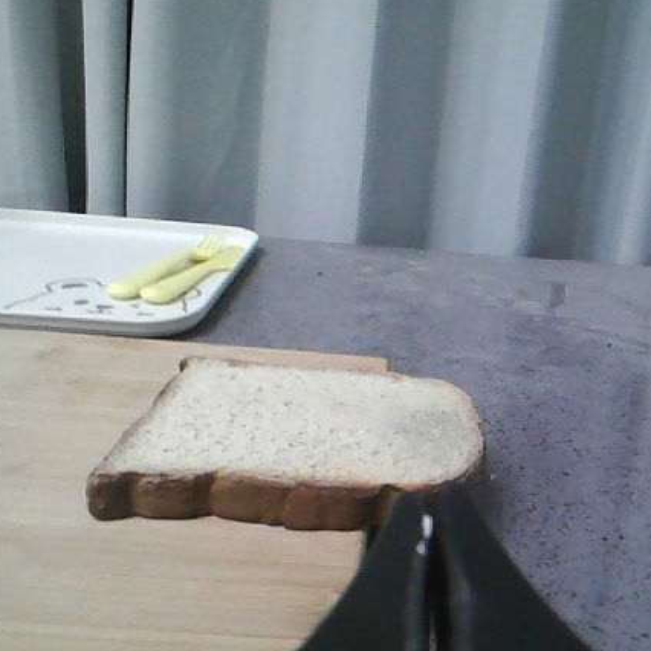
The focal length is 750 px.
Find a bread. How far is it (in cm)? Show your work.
Location: (295, 448)
Edge pixels: (122, 437), (482, 454)
Size in the image = √((482 - 122)² + (454 - 437)²) = 360 px
Physical size ≈ 13.7 cm
Distance = focal length × physical size / size in the image = 750 × 13.7 / 360 = 28.5 cm
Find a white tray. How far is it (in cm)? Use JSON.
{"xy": [20, 266], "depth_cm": 57.0}
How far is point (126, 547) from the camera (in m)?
0.250
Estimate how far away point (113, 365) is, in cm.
38.4
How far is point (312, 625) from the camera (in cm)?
22.3
